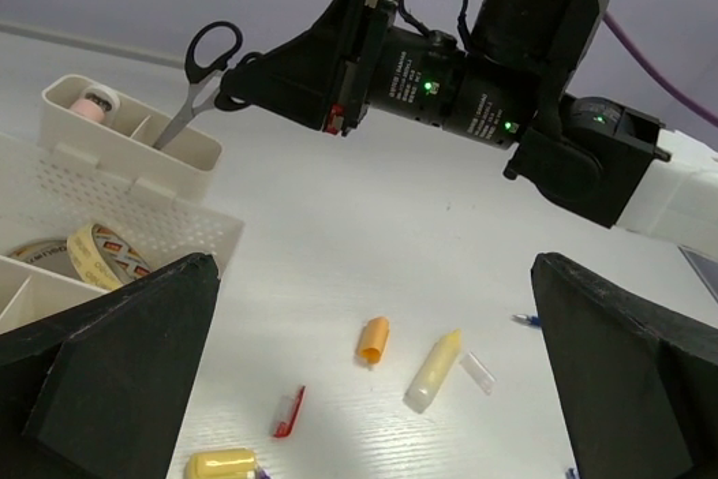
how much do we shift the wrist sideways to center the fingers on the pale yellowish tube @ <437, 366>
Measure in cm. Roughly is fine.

Right 5 centimeters

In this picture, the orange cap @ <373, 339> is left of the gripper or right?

Left

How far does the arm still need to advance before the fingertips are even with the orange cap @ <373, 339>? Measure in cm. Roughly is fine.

About 13 centimeters

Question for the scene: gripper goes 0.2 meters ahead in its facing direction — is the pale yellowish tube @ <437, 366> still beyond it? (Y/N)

N

